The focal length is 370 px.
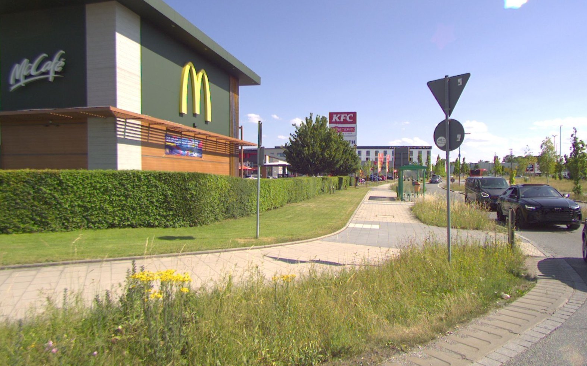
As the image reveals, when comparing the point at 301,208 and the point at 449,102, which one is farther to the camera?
the point at 301,208

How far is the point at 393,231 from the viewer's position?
472 inches

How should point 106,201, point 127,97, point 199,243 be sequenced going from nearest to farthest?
point 199,243 → point 106,201 → point 127,97

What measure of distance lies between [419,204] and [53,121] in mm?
17255

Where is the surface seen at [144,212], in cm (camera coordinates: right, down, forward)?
(-443, 85, 1108)

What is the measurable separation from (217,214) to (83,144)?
7.96 meters

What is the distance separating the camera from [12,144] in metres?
17.5

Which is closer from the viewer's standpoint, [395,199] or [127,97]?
[127,97]

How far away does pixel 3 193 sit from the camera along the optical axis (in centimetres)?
962

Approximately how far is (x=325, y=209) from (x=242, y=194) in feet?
17.1

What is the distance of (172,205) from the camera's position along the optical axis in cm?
1143

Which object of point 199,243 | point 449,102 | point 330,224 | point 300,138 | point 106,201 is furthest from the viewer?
point 300,138

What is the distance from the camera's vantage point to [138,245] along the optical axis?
8.08 meters

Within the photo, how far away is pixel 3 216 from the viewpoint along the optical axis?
9654mm

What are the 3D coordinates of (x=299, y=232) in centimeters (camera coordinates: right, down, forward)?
(18, 138, 1068)

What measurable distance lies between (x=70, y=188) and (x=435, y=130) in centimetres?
944

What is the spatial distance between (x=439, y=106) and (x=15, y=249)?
29.3ft

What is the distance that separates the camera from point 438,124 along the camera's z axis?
7.11m

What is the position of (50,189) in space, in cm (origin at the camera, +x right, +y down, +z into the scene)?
(-650, 17, 1004)

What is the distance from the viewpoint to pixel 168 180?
11306 mm

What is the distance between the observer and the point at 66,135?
1669cm

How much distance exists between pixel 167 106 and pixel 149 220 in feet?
33.0

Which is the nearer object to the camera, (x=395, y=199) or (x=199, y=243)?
(x=199, y=243)
